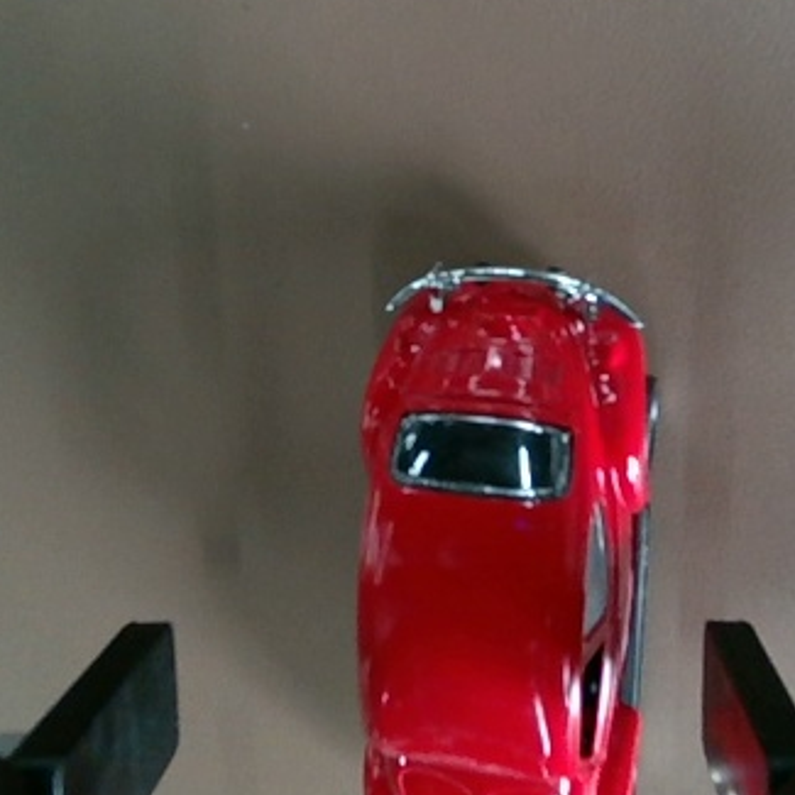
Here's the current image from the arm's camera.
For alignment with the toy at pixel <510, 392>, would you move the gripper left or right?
right
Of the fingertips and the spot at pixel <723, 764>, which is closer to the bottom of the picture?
the spot at pixel <723, 764>
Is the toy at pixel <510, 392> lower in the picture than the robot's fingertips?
no
